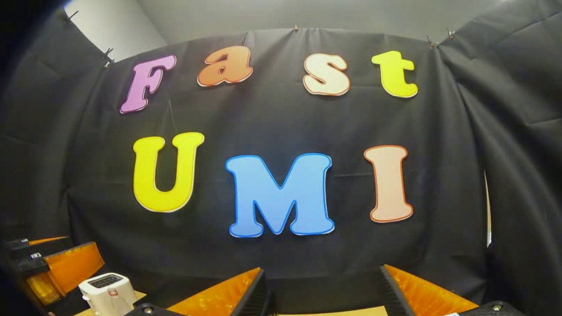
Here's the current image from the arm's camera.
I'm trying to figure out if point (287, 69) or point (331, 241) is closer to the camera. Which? point (331, 241)
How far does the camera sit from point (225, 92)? 0.811 metres
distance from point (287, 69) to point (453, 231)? 0.971 metres
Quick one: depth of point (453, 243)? 0.579 metres
